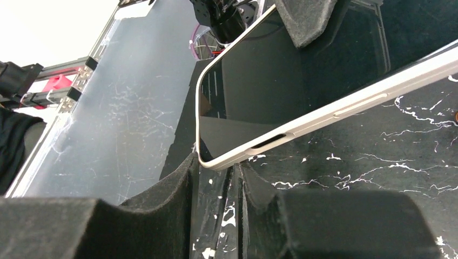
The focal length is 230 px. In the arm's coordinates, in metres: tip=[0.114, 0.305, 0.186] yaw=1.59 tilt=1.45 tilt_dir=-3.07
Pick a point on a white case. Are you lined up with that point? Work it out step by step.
White case: at (439, 67)
Spot straight below the gripper: (217, 159)
Error right in the picture ≈ 0.097 m
Error up in the picture ≈ -0.015 m (measured parallel to the ground, though from here the point appears above the landing spot)
Picture right, in the arm's axes = (cos(yaw), sin(yaw)) = (cos(1.59), sin(1.59)) = (-0.019, 1.000)
Picture up, in the arm's axes = (-sin(yaw), cos(yaw)) = (-1.000, -0.019)
Move = error right * picture right + error up * picture up = 0.097 * (-0.019, 1.000) + (-0.015) * (-1.000, -0.019) = (0.013, 0.097) m
Target = tip + move = (0.114, 0.305) + (0.013, 0.097) = (0.127, 0.402) m
Distance to move = sqrt(0.013^2 + 0.097^2) = 0.098 m
Lined up (within 0.02 m)? 0.098 >= 0.02, so no
